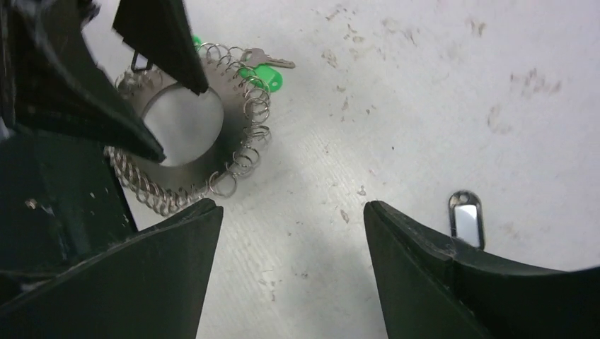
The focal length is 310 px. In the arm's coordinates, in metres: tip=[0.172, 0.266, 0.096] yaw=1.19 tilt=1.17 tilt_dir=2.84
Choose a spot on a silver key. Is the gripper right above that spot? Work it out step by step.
Silver key: pixel (255, 56)
Where the gripper would land: (317, 227)
Offset right in the image ≈ -0.056 m
Offset up in the image ≈ 0.164 m
Image right, in the arm's axes = (cos(yaw), sin(yaw)) = (cos(1.19), sin(1.19)) = (0.372, 0.928)
Image up, in the arm's axes = (-sin(yaw), cos(yaw)) = (-0.928, 0.372)
Move = offset right × image right + offset up × image up = -0.056 × (0.372, 0.928) + 0.164 × (-0.928, 0.372) = (-0.173, 0.009) m
Goal = tip + move = (0.172, 0.266) + (-0.173, 0.009) = (-0.001, 0.275) m
Distance to move = √((-0.173)² + 0.009²) = 0.173 m
Lined up (within 0.02 m)? 0.173 ≥ 0.02, so no
